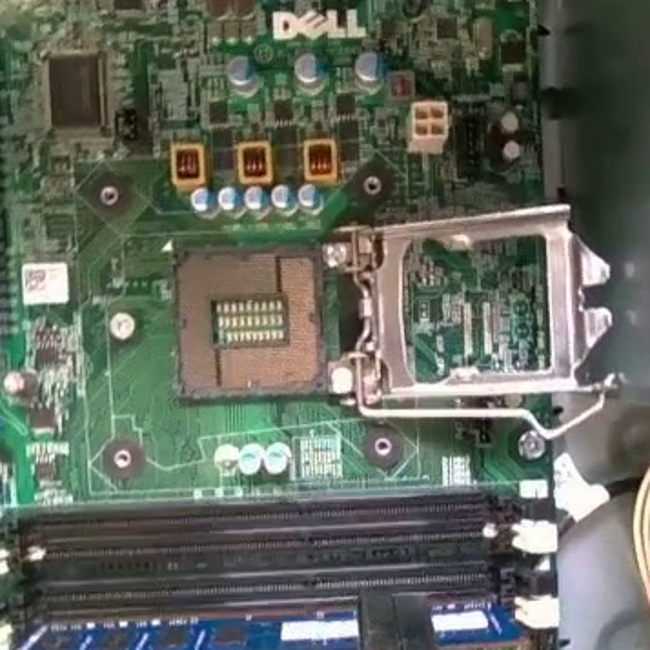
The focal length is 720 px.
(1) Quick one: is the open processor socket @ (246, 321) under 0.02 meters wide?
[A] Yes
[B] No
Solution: [B] No
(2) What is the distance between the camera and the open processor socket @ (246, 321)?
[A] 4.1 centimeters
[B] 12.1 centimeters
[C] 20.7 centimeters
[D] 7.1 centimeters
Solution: [C] 20.7 centimeters
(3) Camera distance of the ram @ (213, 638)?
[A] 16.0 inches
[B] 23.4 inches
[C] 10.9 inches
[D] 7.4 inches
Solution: [D] 7.4 inches
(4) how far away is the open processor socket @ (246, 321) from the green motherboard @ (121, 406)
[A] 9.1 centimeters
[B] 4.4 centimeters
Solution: [B] 4.4 centimeters
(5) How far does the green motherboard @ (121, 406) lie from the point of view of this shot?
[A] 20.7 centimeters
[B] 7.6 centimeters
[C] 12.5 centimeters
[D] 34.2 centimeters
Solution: [A] 20.7 centimeters
